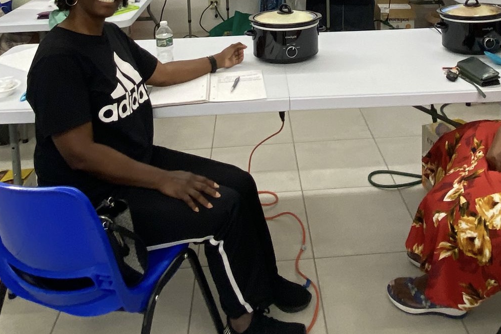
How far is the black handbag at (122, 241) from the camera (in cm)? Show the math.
Edge pixels: (107, 198), (140, 282)
Physical size ≈ 21.0 cm
Size in pixels = √((140 - 107)² + (282 - 198)²) = 90 px
Focal length ≈ 690 px
Distance = focal length · physical size / size in pixels = 690 · 21.0 / 90 = 161.0 cm
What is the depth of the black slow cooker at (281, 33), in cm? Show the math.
Edge pixels: (251, 33), (319, 33)
Physical size ≈ 22.6 cm
Size in pixels = 319 - 251 = 68 px
Distance = focal length · physical size / size in pixels = 690 · 22.6 / 68 = 229.3 cm
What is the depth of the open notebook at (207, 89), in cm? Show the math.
Edge pixels: (149, 92), (264, 84)
Physical size ≈ 35.1 cm
Size in pixels = √((264 - 149)² + (92 - 84)²) = 115 px
Distance = focal length · physical size / size in pixels = 690 · 35.1 / 115 = 210.6 cm
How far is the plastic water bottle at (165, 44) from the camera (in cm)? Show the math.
Edge pixels: (163, 20), (165, 62)
Physical size ≈ 15.4 cm
Size in pixels = √((165 - 163)² + (62 - 20)²) = 42 px
Distance = focal length · physical size / size in pixels = 690 · 15.4 / 42 = 253.0 cm
